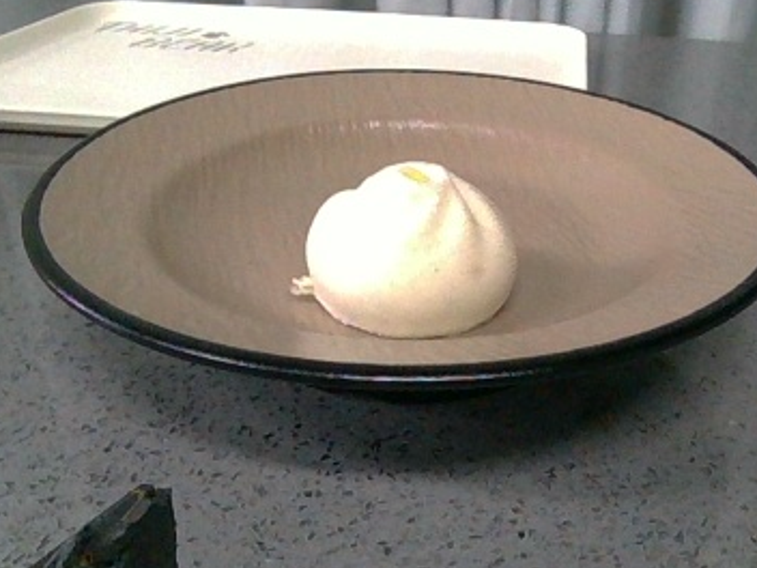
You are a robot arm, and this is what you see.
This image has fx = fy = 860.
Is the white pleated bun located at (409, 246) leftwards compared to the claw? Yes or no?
Yes

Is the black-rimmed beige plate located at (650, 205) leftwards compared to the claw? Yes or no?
No

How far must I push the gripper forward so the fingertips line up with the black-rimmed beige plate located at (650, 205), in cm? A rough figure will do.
18

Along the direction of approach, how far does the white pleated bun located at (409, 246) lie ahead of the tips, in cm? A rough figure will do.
12

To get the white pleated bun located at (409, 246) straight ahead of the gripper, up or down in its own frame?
down

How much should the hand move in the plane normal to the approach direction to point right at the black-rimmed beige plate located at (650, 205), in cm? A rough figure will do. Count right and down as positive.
6, 4

